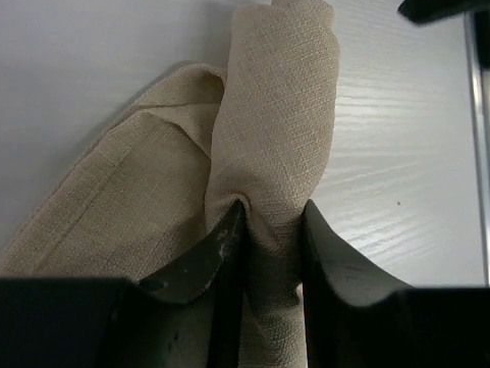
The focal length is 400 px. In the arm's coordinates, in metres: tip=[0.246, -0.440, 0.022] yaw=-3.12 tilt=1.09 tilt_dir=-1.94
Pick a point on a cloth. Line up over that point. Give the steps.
Cloth: at (214, 137)
Spot straight below the gripper: (247, 208)
Offset right in the image ≈ -0.022 m
Offset up in the image ≈ 0.025 m
Image right, in the arm's axes = (cos(yaw), sin(yaw)) = (cos(-3.12), sin(-3.12)) = (-1.000, -0.022)
Image up, in the arm's axes = (-sin(yaw), cos(yaw)) = (0.022, -1.000)
Move = offset right × image right + offset up × image up = -0.022 × (-1.000, -0.022) + 0.025 × (0.022, -1.000) = (0.023, -0.025) m
Target = tip + move = (0.246, -0.440) + (0.023, -0.025) = (0.269, -0.465) m
Length of the move = √(0.023² + (-0.025)²) = 0.034 m
Lined up before the move (within 0.02 m)? 0.034 ≥ 0.02, so no
